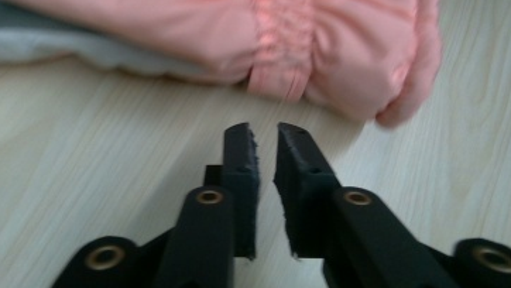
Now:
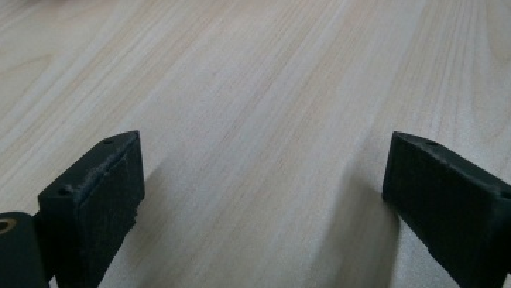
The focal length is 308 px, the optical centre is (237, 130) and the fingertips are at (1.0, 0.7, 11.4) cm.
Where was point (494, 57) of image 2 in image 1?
[452, 194]
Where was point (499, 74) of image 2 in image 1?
[456, 210]
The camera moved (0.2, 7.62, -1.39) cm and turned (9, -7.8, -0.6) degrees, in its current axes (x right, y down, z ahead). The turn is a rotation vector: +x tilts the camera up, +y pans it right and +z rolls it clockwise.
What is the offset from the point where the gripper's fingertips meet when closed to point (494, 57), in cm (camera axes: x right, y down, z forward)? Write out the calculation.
Match in image 1: (452, 194)
Lens distortion: small
With the camera's turn undone = (452, 194) rotated by (-9, 7.8, 0.6) degrees = (534, 261)
Shift in y = 261 − 57 = 204 px
Pixels from centre = 261 − 130 = 131 px
Depth = (focal length × move down − pixels from centre × move ahead) ÷ shift = (308 × 7.62 − 131 × (-1.39)) ÷ 204 = (2346.96 − (-182.09)) ÷ 204 = 2529.05 ÷ 204 = 12.4 cm
Right of the camera ≈ 10.5 cm
Down from the camera ≈ -3.0 cm
From the fingertips = (right, down, depth) − fingertips = (10.5, -3.0, 12.4) − (1.0, 0.7, 11.4) = (9.5, -3.7, 1.0) cm
If I closed now, would that point be between the fingertips? no
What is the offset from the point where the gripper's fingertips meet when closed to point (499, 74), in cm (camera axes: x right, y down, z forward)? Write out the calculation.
Match in image 1: (456, 210)
Lens distortion: small
With the camera's turn undone = (456, 210) rotated by (-9, 7.8, 0.6) degrees = (542, 281)
Shift in y = 281 − 74 = 207 px
Pixels from centre = 281 − 130 = 151 px
Depth = (focal length × move down − pixels from centre × move ahead) ÷ shift = (308 × 7.62 − 151 × (-1.39)) ÷ 207 = (2346.96 − (-209.89)) ÷ 207 = 2556.85 ÷ 207 = 12.4 cm
Right of the camera ≈ 10.7 cm
Down from the camera ≈ -2.3 cm
From the fingertips = (right, down, depth) − fingertips = (10.7, -2.3, 12.4) − (1.0, 0.7, 11.4) = (9.7, -3.0, 1.0) cm
If I closed now, would that point be between the fingertips? no
